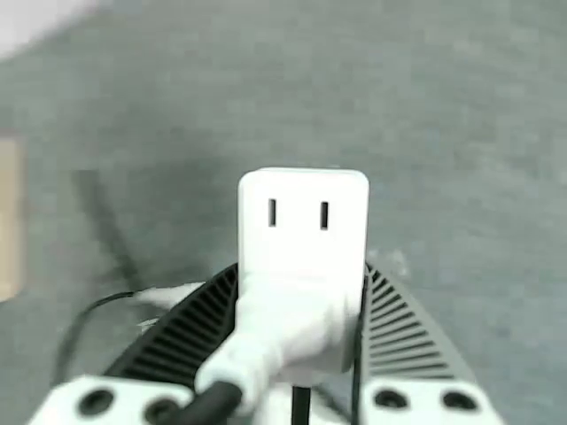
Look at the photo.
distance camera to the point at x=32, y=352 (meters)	0.310
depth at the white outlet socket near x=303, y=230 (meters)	0.104
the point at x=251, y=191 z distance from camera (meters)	0.106
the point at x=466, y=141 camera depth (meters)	0.212
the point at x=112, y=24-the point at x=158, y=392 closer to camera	point at x=158, y=392
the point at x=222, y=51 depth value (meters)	0.267
